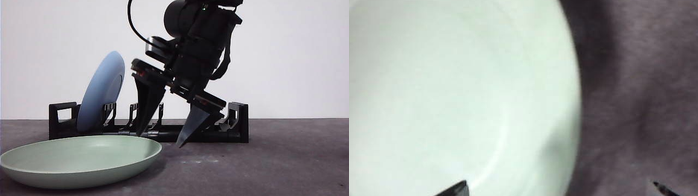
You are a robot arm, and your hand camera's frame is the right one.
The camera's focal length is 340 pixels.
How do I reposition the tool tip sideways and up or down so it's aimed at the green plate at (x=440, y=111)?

left: 68 mm, up: 13 mm

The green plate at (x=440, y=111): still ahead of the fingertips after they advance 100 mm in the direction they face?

no

